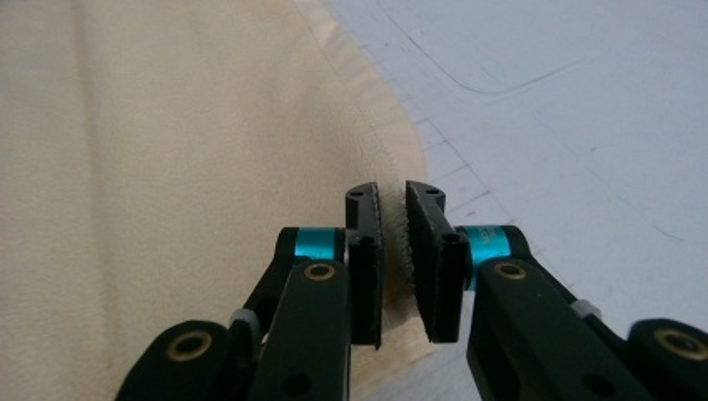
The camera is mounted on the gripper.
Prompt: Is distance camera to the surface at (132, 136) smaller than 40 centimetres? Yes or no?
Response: Yes.

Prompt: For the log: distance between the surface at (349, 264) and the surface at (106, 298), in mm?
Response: Looks like 143 millimetres.

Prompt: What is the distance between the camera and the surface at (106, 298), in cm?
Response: About 16.2 centimetres from the camera.

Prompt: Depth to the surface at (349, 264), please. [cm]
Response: Approximately 7.8 centimetres.

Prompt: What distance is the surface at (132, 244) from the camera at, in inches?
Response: Close to 6.9 inches.

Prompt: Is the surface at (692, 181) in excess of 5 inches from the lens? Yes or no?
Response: Yes.

